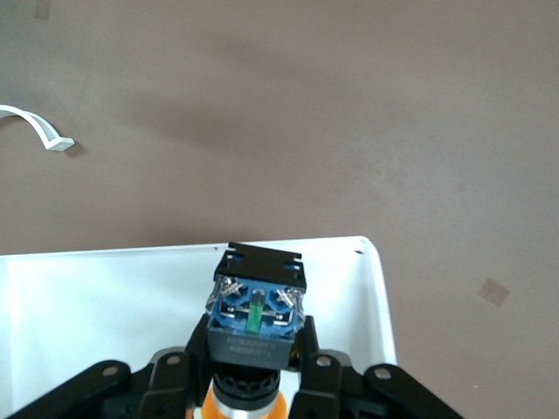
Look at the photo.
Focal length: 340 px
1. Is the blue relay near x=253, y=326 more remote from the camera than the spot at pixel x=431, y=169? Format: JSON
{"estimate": false}
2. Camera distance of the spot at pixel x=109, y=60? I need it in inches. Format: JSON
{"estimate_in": 17.9}
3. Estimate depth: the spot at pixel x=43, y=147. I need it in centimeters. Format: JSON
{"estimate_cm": 46.6}
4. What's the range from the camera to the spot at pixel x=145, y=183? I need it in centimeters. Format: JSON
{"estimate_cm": 44.9}
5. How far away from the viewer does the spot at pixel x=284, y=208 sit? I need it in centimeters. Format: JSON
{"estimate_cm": 42.9}
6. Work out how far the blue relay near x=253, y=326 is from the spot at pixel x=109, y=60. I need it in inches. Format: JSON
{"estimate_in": 18.3}
